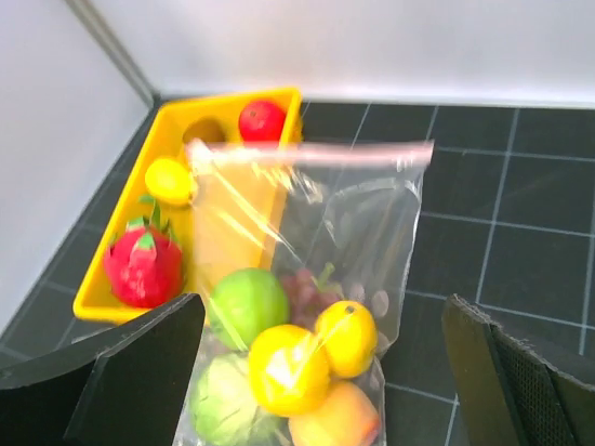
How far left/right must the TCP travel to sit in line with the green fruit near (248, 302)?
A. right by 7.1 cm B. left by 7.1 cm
B
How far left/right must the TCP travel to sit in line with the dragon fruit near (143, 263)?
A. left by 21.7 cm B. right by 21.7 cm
A
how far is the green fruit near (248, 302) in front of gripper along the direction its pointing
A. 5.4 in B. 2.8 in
A
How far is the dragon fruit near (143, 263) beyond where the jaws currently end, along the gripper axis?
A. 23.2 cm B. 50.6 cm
A
